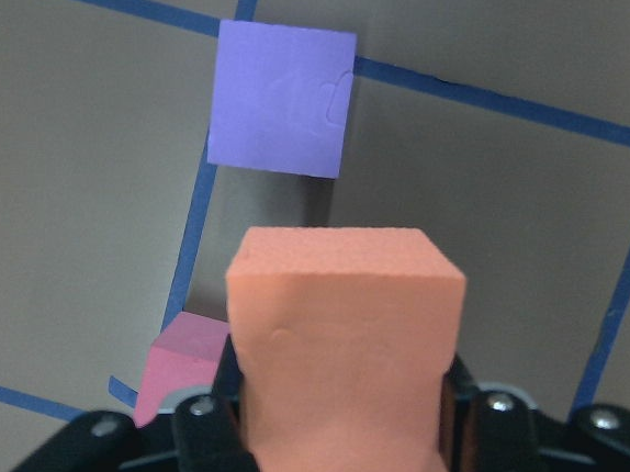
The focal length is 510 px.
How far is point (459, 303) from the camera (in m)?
0.122
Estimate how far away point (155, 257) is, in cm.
29.0
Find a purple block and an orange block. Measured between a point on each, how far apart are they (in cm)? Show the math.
Purple block: pixel (282, 89), depth ≈ 21.7 cm
Orange block: pixel (342, 314), depth ≈ 12.2 cm
Offset in the image plane ≈ 8.2 cm
Depth offset = 21.7 - 12.2 = 9.5 cm
Straight-line distance = sqrt(offset in the image plane^2 + depth offset^2) = sqrt(8.2^2 + 9.5^2) = 12.5 cm
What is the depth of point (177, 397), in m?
0.116
